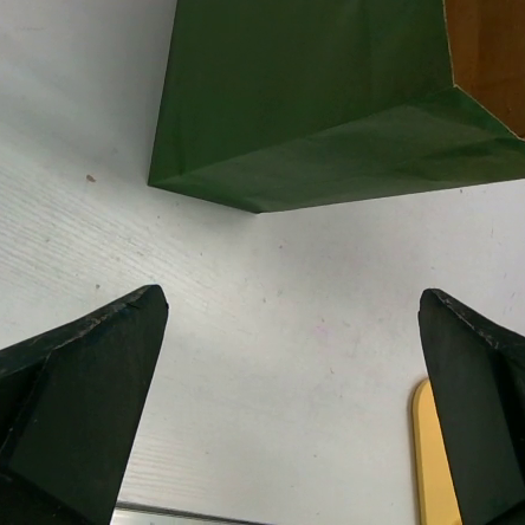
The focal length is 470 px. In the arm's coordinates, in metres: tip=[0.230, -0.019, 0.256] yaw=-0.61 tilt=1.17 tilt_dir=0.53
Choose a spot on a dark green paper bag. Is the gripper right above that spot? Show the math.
Dark green paper bag: pixel (313, 92)
Going straight down, the gripper lands at: (59, 295)
Offset right in the picture ≈ 0.053 m
Offset up in the picture ≈ 0.099 m
Picture right, in the arm's axes = (cos(yaw), sin(yaw)) = (cos(-0.61), sin(-0.61)) = (0.820, -0.573)
Picture up, in the arm's axes = (-sin(yaw), cos(yaw)) = (0.573, 0.820)
Move = offset right · picture right + offset up · picture up = 0.053 · (0.820, -0.573) + 0.099 · (0.573, 0.820) = (0.100, 0.051) m
New position = tip + move = (0.230, -0.019) + (0.100, 0.051) = (0.330, 0.032) m
Length of the move = √(0.100² + 0.051²) = 0.112 m
Lined up (within 0.02 m)? 0.112 ≥ 0.02, so no
